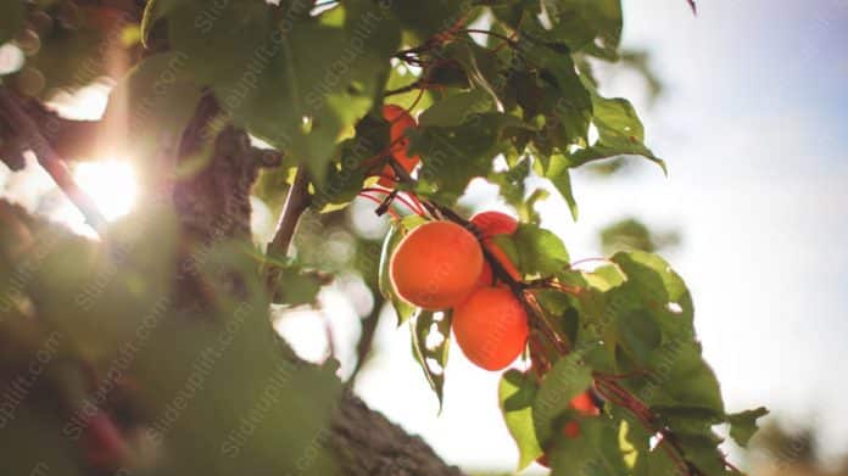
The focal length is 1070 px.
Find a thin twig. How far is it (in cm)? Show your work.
Position in the image: (288, 224)
Opposite edges: (267, 286), (305, 168)
Apparent span = sqrt((305 - 267)^2 + (286 - 168)^2) = 124 px
Real span ≈ 7.0 cm
Distance from the camera = focal length * real span / apparent span = 1070 * 7.0 / 124 = 60.4 cm
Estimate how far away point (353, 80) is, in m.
0.470
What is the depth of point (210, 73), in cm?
47.7
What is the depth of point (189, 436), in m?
0.329
